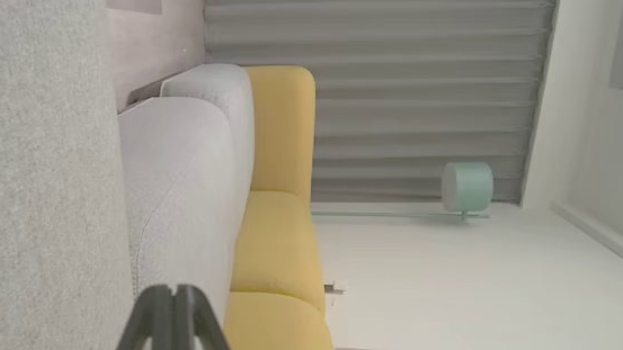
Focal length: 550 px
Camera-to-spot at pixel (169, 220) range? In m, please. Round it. About 0.7 meters from the camera.
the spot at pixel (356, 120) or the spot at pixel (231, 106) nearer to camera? The nearer one is the spot at pixel (231, 106).
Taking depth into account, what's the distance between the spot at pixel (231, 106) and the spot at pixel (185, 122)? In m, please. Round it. I'd say 0.6 meters.
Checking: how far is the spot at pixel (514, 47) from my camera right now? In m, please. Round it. 3.7 meters.
